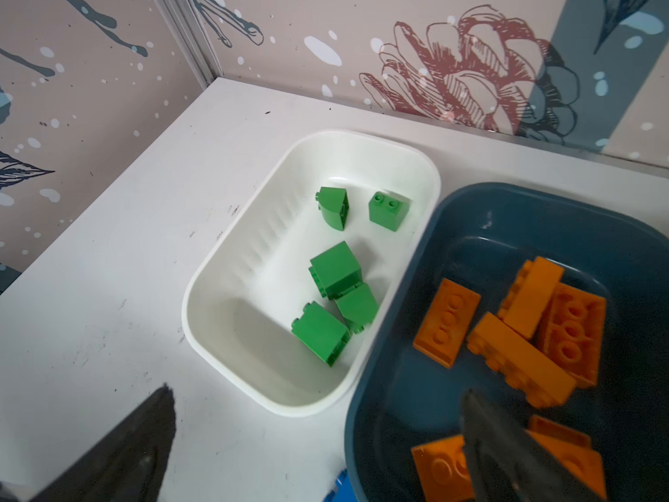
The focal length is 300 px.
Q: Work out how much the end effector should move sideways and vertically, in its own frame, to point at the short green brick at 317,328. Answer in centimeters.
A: Move 0.2 cm to the right and 9.6 cm down.
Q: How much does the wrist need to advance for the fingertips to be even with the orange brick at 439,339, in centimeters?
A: That'd be 12.0 cm.
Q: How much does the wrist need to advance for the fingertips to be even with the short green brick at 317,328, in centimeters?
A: That'd be 13.0 cm.
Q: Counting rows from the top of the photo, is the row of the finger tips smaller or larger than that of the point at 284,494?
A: The row number is smaller for the finger tips.
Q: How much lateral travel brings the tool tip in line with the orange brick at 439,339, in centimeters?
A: Maybe 10.3 cm to the right.
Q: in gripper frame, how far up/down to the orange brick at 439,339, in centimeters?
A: The up/down move of the end effector in its own frame that lines it up with the orange brick at 439,339 is 9.9 cm down.
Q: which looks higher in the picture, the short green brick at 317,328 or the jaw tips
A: In the picture, the short green brick at 317,328 appears higher than the jaw tips.
